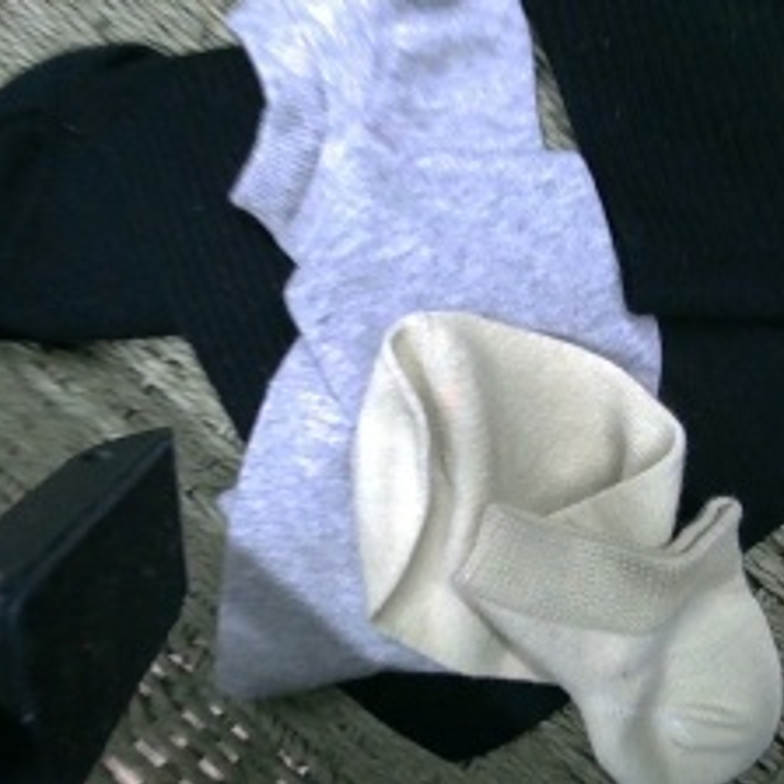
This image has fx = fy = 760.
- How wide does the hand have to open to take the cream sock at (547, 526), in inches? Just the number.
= 2.8
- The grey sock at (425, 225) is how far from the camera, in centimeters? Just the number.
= 16.9
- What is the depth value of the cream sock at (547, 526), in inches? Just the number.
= 6.1
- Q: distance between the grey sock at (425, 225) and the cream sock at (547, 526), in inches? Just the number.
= 2.8
